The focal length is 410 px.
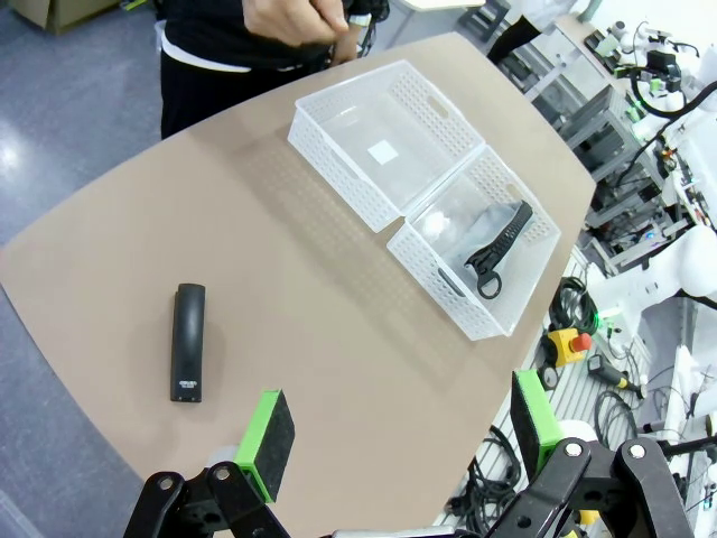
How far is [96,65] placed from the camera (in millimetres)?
1468

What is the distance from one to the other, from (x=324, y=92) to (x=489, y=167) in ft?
1.08

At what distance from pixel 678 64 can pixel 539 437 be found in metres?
0.99

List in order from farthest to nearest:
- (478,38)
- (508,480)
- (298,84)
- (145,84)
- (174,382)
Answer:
(478,38)
(145,84)
(508,480)
(298,84)
(174,382)

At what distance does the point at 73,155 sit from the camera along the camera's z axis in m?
1.30

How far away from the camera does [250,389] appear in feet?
1.37

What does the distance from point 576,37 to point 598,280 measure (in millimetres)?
1472

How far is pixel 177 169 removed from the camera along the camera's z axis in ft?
1.55

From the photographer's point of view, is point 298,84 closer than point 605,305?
Yes

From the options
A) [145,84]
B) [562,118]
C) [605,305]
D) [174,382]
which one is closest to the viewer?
[174,382]

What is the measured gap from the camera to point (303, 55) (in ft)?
2.32

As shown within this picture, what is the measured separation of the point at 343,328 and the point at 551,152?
0.79 metres

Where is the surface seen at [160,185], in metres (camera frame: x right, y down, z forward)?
(-0.246, -0.111, 0.455)

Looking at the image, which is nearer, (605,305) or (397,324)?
(397,324)

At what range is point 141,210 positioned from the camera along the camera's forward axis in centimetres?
43.4

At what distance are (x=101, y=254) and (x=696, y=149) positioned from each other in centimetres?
269.3

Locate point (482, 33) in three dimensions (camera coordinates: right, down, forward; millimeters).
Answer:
(1024, -2017, 2865)

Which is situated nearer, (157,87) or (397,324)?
(397,324)

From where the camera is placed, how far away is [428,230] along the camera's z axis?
626 mm

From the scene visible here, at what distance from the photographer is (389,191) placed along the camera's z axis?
0.62 metres

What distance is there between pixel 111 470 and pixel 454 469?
3.607 feet

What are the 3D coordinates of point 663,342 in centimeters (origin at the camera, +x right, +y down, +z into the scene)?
(236.8, 52.3, 250.7)

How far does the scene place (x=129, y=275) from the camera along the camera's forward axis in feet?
1.32
